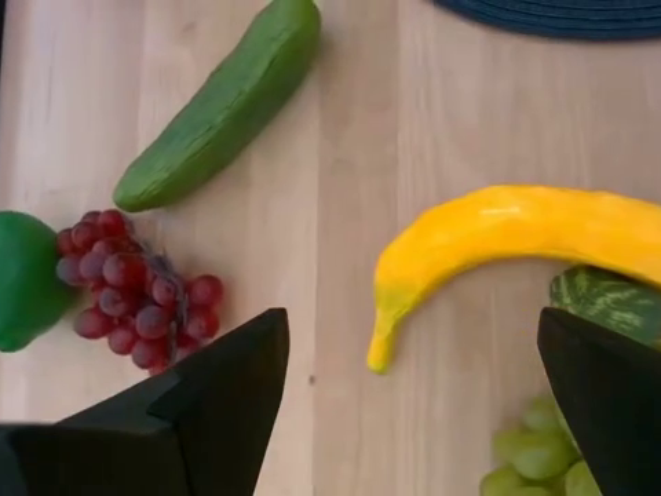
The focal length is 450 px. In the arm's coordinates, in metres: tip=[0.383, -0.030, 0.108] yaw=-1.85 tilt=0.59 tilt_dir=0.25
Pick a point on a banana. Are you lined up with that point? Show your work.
Banana: at (588, 241)
Going straight down, the gripper lands at: (468, 324)
Error right in the image ≈ 0.051 m
Error up in the image ≈ 0.032 m
Image right, in the arm's axes = (cos(yaw), sin(yaw)) = (cos(-1.85), sin(-1.85)) = (-0.276, -0.961)
Image up, in the arm's axes = (-sin(yaw), cos(yaw)) = (0.961, -0.276)
Move = error right × image right + error up × image up = 0.051 × (-0.276, -0.961) + 0.032 × (0.961, -0.276) = (0.017, -0.058) m
Target = tip + move = (0.383, -0.030) + (0.017, -0.058) = (0.400, -0.088) m
Distance to move = √(0.017² + (-0.058)²) = 0.060 m
Lined up (within 0.02 m)? 0.060 ≥ 0.02, so no
